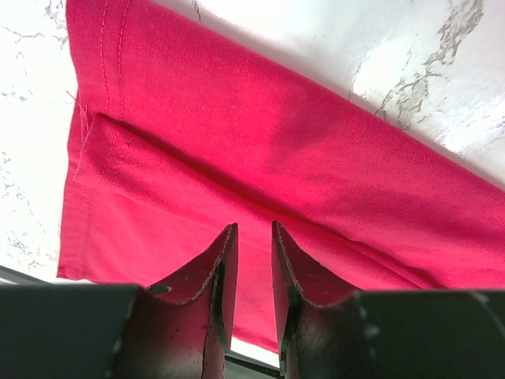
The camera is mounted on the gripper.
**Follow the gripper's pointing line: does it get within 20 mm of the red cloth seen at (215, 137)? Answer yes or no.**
no

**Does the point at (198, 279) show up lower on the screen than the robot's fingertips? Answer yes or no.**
yes

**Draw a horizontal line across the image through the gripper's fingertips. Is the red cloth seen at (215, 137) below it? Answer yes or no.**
no

